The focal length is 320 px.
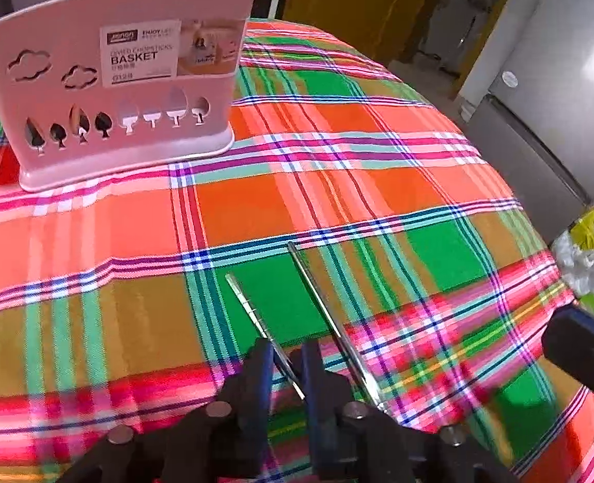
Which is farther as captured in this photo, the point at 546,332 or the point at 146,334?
the point at 146,334

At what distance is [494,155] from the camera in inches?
33.97

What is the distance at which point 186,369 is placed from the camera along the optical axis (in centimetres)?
11.1

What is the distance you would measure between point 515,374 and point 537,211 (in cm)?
91.4

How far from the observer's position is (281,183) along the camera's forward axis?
182mm

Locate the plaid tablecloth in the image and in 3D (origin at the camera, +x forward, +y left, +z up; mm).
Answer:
[395, 153], at (229, -75, 68)

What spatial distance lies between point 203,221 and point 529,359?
209mm

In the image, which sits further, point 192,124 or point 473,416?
point 192,124

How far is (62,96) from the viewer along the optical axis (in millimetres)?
115

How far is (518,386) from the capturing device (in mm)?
135

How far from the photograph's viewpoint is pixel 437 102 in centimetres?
230.7

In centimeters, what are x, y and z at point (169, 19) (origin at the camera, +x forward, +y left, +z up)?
(11.0, 5.6, 10.3)

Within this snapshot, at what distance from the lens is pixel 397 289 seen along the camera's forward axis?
155 millimetres

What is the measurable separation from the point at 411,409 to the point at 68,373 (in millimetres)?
148

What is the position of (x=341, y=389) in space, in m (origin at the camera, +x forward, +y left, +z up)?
(0.089, -0.014, -0.045)

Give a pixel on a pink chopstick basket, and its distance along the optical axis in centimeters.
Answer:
[111, 111], 13.8 centimeters

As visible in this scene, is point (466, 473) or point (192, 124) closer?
point (466, 473)

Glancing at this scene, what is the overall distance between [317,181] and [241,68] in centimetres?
14.4

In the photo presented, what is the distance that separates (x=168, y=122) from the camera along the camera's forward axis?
0.162 meters
